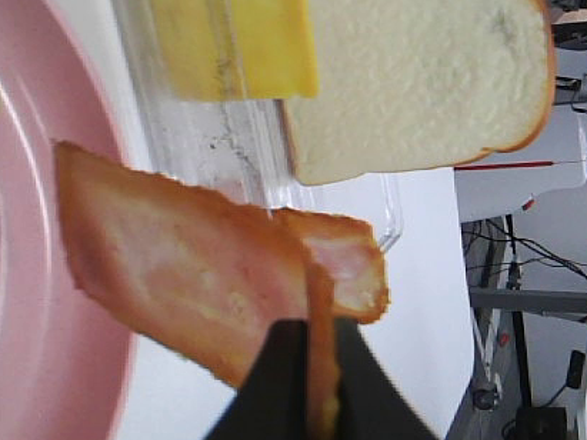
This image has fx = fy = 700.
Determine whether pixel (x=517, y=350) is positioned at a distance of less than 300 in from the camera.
yes
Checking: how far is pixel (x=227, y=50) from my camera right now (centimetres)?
about 24.4 cm
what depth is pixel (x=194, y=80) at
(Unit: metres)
about 0.259 m
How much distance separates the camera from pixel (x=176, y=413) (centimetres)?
about 29.5 cm
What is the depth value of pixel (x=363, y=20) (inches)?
about 12.9 in
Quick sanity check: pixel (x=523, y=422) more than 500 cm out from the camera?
no
